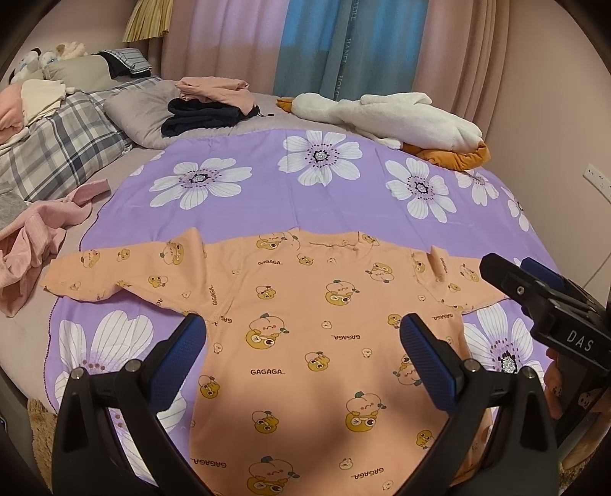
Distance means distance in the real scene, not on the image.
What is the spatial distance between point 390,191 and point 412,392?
462 mm

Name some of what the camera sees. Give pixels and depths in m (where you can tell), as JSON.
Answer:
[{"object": "purple flowered sheet", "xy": [336, 206], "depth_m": 0.470}, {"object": "curtains", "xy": [343, 45]}, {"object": "orange shirt", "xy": [305, 343], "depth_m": 0.240}, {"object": "crumpled pink garment", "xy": [36, 244]}, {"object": "white plush goose", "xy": [386, 118], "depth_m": 0.641}]

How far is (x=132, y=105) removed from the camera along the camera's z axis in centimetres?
52.7

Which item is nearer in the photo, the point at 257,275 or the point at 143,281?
the point at 143,281

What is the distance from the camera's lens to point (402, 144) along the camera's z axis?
702 mm

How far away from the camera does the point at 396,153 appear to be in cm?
63.6

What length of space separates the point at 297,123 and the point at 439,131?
0.474 metres

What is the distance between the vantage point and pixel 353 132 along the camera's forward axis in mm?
791

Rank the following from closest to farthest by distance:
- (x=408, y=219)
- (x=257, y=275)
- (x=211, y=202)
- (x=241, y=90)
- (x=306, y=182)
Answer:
(x=257, y=275)
(x=211, y=202)
(x=408, y=219)
(x=306, y=182)
(x=241, y=90)

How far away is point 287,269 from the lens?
32.4 cm

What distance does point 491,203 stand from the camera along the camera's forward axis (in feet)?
2.025

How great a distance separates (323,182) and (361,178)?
0.103 meters

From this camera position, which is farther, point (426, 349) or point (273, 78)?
point (273, 78)

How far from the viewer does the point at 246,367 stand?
210 mm

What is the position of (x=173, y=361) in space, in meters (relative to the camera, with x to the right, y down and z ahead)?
(-0.053, 0.045, 0.075)

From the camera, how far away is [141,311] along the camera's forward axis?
0.230 meters

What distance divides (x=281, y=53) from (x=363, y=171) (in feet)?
3.458

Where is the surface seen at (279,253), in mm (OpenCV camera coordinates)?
(-39, 7, 343)
